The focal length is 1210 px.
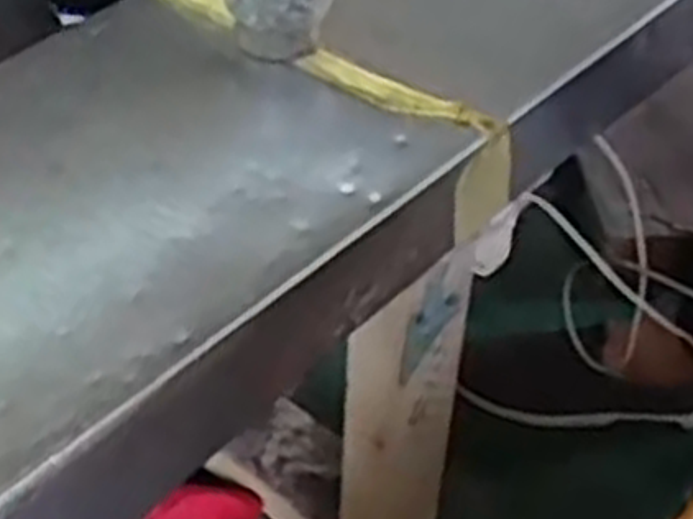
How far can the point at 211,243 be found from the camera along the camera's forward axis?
52.2 centimetres

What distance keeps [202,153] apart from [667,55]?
0.279m

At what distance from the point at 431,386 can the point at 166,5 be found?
451 millimetres

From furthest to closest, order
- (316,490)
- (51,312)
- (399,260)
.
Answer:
1. (316,490)
2. (399,260)
3. (51,312)

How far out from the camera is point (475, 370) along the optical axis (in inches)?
54.40

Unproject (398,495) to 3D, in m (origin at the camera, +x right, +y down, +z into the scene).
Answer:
(0.046, 0.212, 1.083)

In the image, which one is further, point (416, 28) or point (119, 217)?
point (416, 28)

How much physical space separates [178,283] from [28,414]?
0.289ft

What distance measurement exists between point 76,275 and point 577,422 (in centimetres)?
96.7

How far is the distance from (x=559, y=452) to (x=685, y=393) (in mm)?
154

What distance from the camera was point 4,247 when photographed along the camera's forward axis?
51.6 cm

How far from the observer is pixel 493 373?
1384 mm

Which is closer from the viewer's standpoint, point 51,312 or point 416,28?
point 51,312

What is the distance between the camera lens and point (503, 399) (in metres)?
1.392

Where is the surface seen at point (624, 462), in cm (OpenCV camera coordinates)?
(30.3, 22.2, 134.1)

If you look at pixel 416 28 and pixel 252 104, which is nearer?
pixel 252 104

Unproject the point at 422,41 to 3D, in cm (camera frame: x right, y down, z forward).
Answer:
(4.9, -14.2, 80.8)

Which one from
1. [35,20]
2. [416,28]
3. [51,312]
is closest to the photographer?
[51,312]

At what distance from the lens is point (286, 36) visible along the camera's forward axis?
0.616m

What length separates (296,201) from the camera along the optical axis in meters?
0.541

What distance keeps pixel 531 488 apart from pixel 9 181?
877 mm

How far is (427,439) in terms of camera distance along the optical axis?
3.458 ft

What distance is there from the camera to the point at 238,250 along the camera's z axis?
52.0 centimetres
